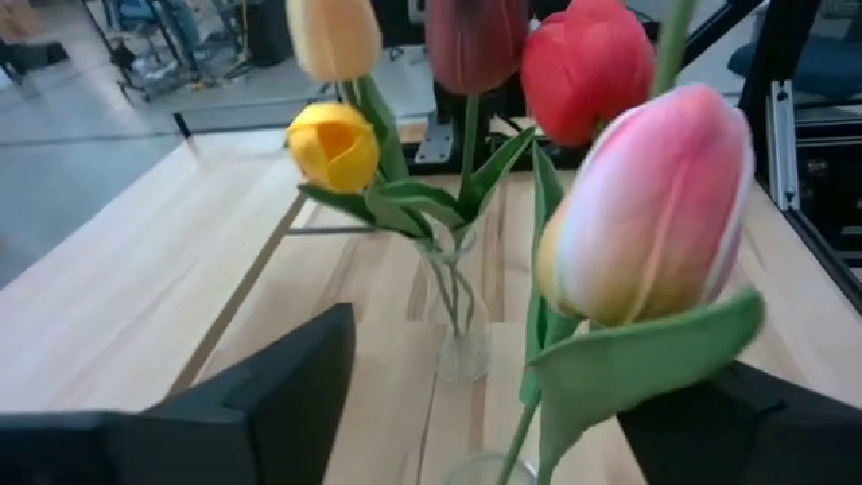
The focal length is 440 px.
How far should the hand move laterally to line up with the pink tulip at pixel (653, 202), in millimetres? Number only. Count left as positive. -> -24
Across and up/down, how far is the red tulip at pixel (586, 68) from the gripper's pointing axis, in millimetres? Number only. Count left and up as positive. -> (-32, 61)
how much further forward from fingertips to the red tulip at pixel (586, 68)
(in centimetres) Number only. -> 3.4
